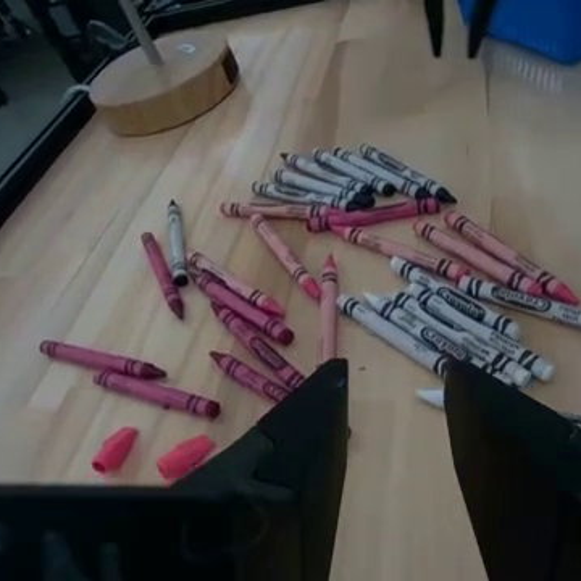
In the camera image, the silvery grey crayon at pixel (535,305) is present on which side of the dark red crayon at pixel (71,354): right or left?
Right.
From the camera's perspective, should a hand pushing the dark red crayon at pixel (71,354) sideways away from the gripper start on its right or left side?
Right.
